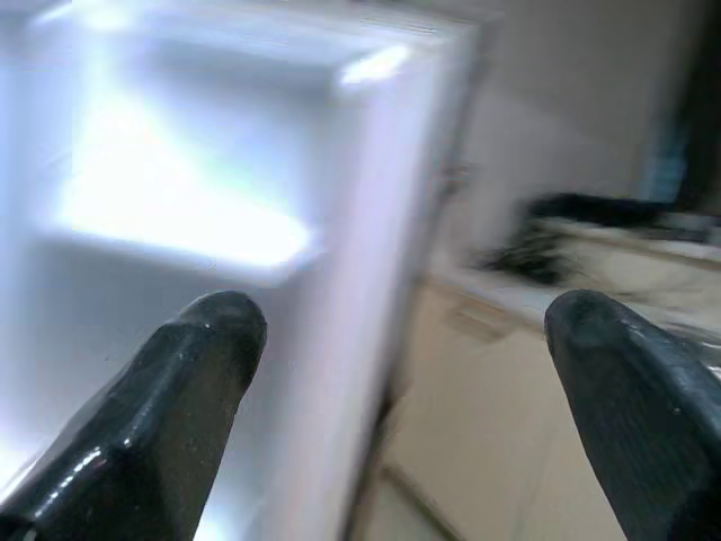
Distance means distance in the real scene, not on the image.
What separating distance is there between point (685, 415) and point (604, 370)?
17mm

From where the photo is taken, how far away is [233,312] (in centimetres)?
8.3

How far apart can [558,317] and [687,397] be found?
36mm

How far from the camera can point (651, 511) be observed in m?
0.065

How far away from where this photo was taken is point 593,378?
0.262ft

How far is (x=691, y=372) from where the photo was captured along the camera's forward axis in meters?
0.065

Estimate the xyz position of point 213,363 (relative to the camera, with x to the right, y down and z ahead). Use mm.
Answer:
(-25, 15, 76)

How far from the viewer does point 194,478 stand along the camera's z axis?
0.217 ft

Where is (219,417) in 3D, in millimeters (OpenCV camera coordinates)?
(-23, 24, 75)

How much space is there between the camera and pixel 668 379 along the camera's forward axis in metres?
0.064

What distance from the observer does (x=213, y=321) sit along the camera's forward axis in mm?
76

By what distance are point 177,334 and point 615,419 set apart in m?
0.071

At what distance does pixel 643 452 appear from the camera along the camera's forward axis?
0.219 feet

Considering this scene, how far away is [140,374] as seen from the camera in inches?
2.48

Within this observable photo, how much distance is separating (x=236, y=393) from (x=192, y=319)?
1.7 cm

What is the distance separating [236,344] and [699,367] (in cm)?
7.4

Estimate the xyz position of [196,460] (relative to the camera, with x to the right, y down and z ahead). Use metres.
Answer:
(-0.024, 0.027, 0.066)

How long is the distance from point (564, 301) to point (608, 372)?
0.079ft
